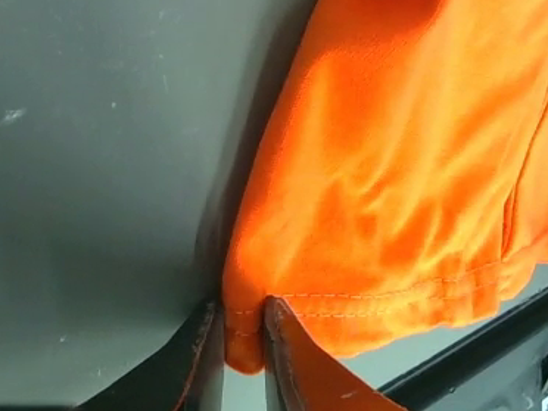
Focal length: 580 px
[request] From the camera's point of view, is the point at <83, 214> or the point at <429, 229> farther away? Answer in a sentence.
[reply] The point at <429, 229> is more distant.
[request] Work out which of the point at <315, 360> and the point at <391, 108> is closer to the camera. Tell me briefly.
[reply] The point at <315, 360>.
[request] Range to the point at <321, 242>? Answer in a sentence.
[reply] The camera is 15.5 cm from the point at <321, 242>.
